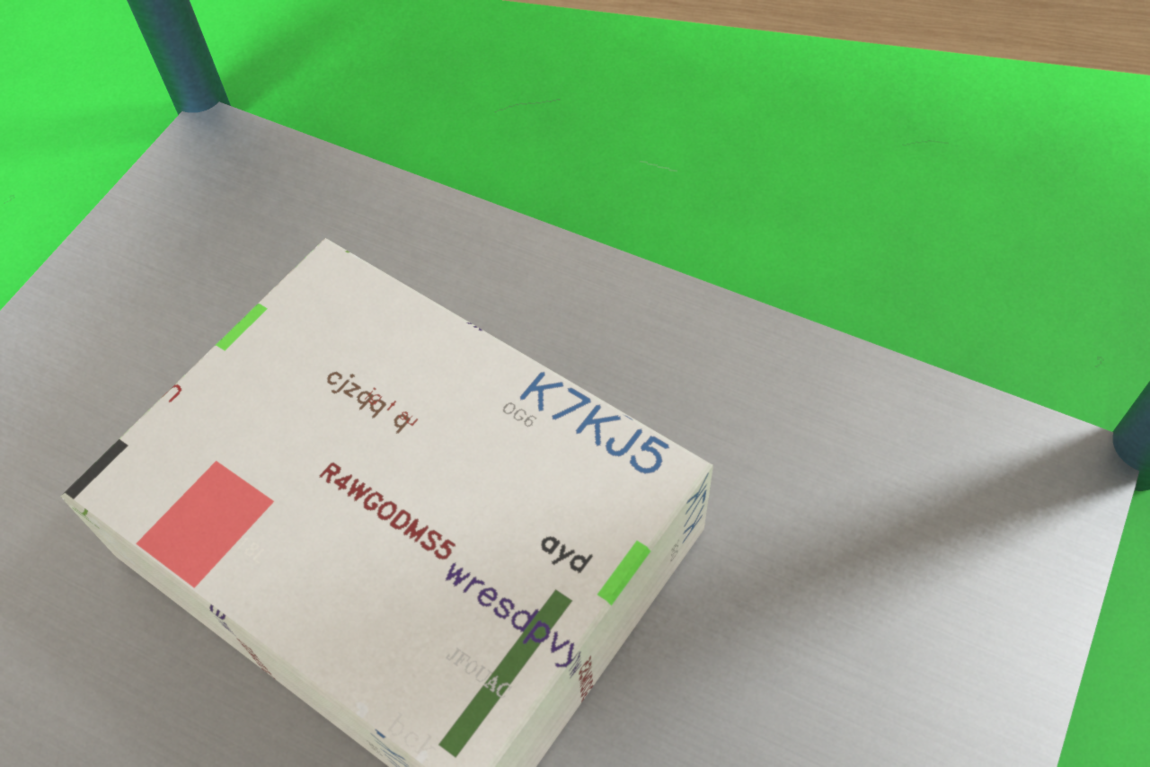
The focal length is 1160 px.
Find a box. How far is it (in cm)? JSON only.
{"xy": [399, 516], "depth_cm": 18.8}
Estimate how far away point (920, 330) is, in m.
0.245
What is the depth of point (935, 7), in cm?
125.8
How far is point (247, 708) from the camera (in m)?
0.200
